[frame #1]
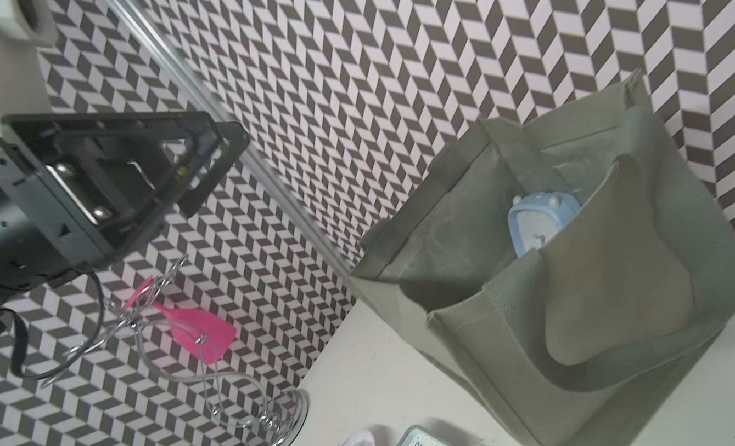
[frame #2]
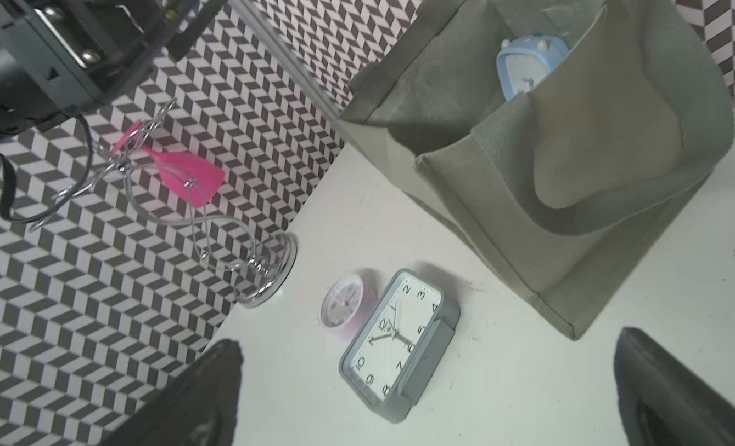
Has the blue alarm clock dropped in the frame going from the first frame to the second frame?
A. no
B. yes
A.
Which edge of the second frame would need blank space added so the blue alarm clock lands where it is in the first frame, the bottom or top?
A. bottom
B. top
B.
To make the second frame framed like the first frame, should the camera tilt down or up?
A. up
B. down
A.
